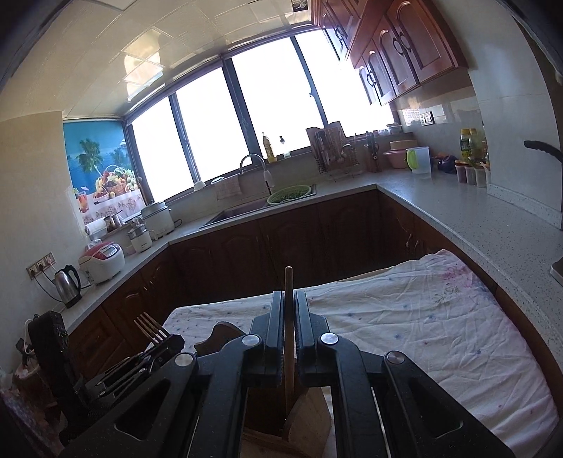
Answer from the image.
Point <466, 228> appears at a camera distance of 39.5 cm.
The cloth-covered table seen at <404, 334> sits 28.9 cm from the camera.
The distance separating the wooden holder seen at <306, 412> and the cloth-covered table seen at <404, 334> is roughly 23.6 cm.
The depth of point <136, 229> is 134.9 cm.
